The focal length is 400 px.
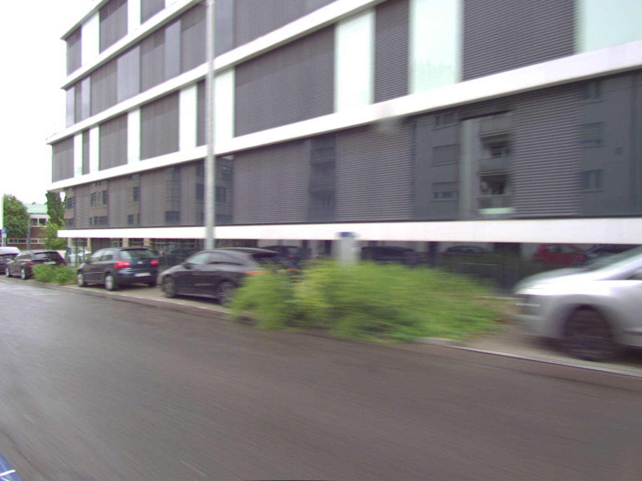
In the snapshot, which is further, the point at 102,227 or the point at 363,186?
the point at 102,227

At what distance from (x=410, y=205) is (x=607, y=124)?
188 inches

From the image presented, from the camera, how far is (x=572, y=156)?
960 centimetres

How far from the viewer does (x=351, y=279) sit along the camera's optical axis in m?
7.06

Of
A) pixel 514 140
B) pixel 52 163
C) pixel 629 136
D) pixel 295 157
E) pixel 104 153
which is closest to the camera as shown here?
pixel 629 136

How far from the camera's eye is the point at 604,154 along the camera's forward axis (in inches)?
363

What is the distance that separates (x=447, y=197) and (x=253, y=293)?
20.3ft

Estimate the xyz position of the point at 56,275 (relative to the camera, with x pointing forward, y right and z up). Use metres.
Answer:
(16.56, -11.45, -1.48)

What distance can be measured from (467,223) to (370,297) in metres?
5.24

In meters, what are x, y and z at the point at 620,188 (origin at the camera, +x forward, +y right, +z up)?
(9.07, 6.40, 1.08)

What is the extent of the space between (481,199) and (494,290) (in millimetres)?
3990

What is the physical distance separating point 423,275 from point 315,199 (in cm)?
724

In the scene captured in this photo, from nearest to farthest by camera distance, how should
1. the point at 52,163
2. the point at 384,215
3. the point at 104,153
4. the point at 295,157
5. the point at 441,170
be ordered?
the point at 441,170, the point at 384,215, the point at 295,157, the point at 104,153, the point at 52,163

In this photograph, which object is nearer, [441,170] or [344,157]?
[441,170]

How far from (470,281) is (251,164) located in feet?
35.0

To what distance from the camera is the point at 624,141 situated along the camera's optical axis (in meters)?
9.01

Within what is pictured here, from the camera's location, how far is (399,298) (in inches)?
268

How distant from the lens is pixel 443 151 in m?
11.3

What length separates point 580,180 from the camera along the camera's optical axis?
9521 mm

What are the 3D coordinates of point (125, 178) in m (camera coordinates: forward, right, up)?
(22.85, -11.52, 3.52)

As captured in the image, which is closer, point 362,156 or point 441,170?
point 441,170

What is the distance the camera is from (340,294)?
6.81 metres

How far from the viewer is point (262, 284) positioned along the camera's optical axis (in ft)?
25.4
